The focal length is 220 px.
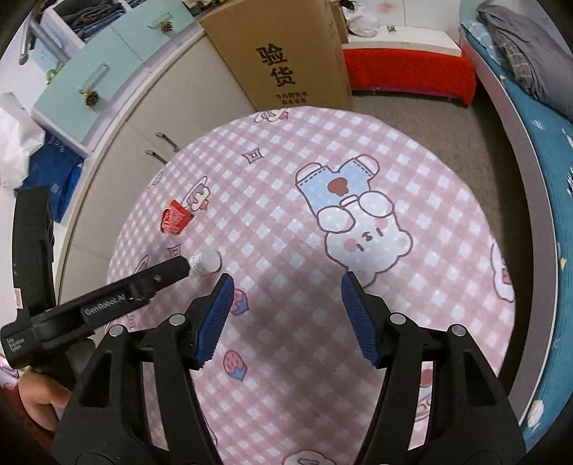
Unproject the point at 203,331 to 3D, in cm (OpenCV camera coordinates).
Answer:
(-3.2, 4.1, 7.1)

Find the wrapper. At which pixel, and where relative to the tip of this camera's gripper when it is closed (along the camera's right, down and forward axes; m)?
(174, 221), offset (-0.142, -0.036, 0.119)

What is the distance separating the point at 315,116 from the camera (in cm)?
25.9

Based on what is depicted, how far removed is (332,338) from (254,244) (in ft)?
0.386

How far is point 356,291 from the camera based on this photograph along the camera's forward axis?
0.101 m

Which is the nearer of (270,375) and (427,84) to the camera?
(270,375)

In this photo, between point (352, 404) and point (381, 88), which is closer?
point (352, 404)

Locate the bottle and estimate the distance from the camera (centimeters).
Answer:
(207, 262), 21.2 centimeters

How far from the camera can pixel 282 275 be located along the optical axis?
199 mm

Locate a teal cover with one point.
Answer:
[552, 150]

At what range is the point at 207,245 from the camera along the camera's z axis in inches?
9.52

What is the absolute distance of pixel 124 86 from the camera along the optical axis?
491mm

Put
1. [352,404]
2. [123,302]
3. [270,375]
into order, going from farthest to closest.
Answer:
[270,375] > [352,404] > [123,302]

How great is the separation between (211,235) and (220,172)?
0.288ft

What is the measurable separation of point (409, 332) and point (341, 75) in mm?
1023

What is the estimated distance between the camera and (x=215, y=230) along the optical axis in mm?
245

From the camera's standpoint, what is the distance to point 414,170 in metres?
0.190

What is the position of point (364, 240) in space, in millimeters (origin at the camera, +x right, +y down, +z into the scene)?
(66, 17, 185)

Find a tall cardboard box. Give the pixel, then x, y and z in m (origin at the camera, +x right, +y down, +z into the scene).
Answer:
[287,61], at (-0.007, -0.638, 0.718)

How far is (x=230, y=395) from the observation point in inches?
6.55

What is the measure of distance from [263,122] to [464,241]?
0.283 m

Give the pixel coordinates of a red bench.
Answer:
(408,72)
